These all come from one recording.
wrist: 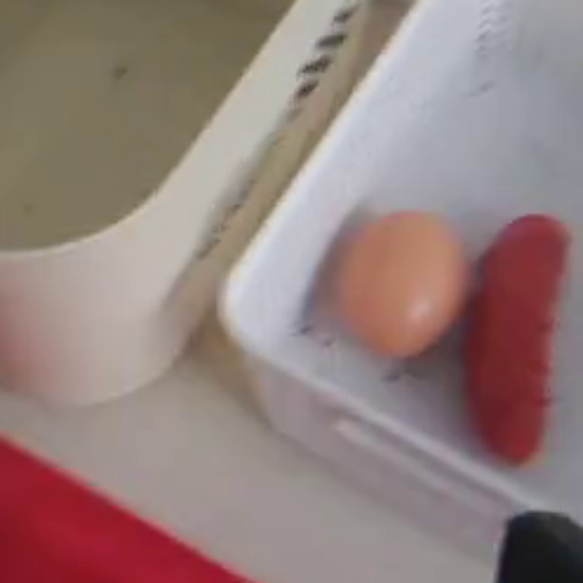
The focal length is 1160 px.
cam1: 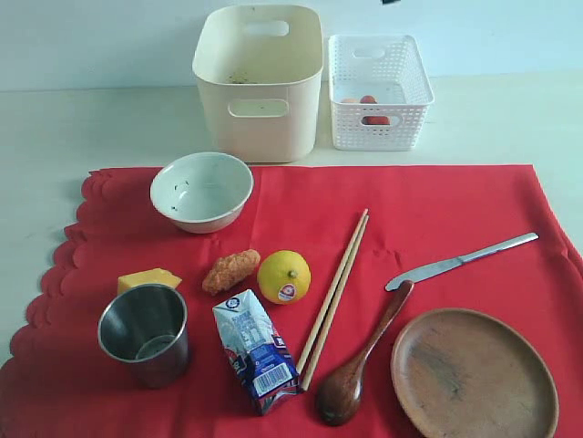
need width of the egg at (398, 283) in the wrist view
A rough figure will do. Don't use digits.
five centimetres
